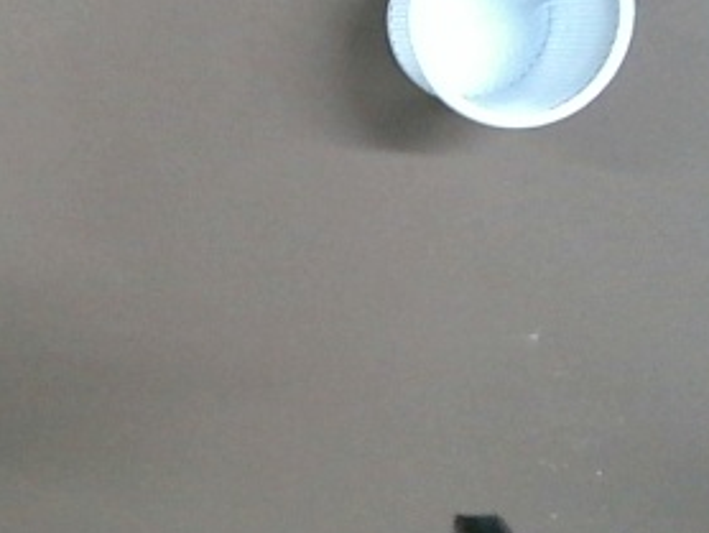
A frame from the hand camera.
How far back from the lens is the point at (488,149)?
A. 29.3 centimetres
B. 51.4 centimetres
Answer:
B.
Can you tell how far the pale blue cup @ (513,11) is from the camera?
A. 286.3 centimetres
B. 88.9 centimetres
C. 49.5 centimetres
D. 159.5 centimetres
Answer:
C.
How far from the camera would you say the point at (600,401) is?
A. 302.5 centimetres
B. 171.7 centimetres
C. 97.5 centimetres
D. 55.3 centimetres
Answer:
D.
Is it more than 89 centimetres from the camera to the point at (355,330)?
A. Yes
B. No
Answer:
B.
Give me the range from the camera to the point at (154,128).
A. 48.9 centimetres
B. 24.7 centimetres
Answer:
A.
